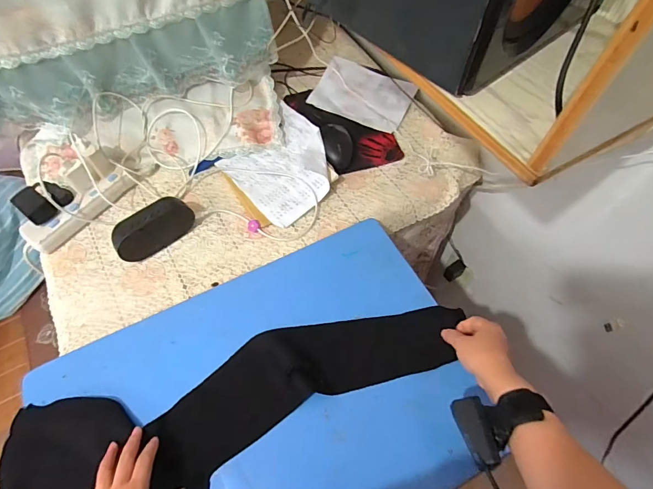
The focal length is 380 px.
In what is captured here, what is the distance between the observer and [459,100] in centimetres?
40.8

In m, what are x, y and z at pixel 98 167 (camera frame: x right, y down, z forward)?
(-0.418, -0.140, 0.686)

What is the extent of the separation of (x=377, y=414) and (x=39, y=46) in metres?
0.813

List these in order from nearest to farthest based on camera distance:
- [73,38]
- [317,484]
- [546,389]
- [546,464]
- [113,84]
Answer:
[546,464] < [317,484] < [73,38] < [113,84] < [546,389]

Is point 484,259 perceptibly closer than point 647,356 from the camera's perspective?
No

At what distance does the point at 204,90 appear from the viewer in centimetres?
82.3

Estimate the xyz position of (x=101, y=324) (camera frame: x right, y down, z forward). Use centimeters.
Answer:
(-36.4, 12.9, 60.7)

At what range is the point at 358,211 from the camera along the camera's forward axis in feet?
2.371

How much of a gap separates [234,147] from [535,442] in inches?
26.67

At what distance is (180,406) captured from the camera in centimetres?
51.4

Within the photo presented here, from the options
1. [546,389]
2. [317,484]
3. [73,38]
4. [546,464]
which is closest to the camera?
[546,464]

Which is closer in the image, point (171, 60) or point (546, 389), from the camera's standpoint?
point (171, 60)

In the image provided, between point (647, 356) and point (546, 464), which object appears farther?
point (647, 356)

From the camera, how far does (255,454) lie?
1.651ft

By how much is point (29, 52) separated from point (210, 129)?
0.320 meters

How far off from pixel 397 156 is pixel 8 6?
2.309ft

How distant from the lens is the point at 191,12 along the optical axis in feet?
2.210

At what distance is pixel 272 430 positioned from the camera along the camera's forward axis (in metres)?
0.516

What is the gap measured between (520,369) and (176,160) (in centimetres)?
95.4

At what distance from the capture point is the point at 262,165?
76.2 cm

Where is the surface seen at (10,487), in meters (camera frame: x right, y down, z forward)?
(-0.406, 0.312, 0.477)

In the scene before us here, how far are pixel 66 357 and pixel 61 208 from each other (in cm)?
26.4

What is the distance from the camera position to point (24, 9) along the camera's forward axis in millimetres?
592
